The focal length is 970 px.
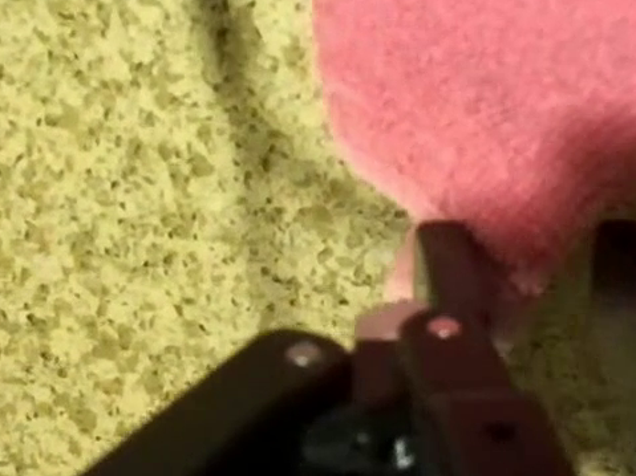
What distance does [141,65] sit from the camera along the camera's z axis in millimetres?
254

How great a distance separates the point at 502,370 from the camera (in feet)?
0.394

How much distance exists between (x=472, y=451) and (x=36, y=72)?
202 mm

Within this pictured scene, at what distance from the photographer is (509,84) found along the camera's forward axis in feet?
0.651

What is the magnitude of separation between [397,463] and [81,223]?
0.567 ft

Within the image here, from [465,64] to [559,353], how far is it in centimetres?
8.4

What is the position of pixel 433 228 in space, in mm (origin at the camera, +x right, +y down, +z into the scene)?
(19, -2, 162)

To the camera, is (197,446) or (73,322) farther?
(73,322)

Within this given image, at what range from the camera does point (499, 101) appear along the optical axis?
198mm

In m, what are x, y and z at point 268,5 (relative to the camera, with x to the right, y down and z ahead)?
(-0.012, -0.058, 0.239)

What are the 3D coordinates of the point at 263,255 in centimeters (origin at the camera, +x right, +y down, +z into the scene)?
(-1.4, 0.4, 26.0)

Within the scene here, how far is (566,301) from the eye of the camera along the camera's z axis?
240 mm

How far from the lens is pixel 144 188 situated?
26.5 cm

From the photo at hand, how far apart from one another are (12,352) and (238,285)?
7.7 cm

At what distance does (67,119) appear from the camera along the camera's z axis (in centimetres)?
26.5

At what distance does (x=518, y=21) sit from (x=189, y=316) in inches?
4.96

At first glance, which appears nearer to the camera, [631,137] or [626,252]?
[626,252]

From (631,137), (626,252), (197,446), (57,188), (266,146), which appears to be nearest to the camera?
(197,446)

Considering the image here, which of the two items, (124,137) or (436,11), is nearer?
(436,11)

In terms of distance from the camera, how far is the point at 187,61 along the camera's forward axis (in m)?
0.250

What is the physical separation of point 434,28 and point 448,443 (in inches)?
4.97

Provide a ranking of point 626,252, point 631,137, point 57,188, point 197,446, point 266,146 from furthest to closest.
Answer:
1. point 57,188
2. point 266,146
3. point 631,137
4. point 626,252
5. point 197,446

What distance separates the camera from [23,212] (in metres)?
0.278
